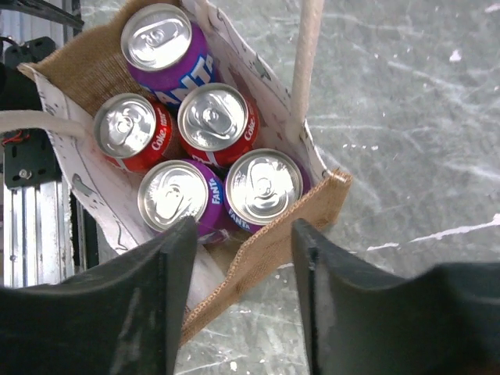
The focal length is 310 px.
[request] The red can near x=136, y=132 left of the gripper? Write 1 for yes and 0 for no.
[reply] 1
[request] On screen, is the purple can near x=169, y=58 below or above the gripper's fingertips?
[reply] above
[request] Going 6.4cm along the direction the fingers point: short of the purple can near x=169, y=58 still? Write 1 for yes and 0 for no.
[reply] 1
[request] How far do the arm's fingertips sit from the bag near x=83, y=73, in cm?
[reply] 18.7cm
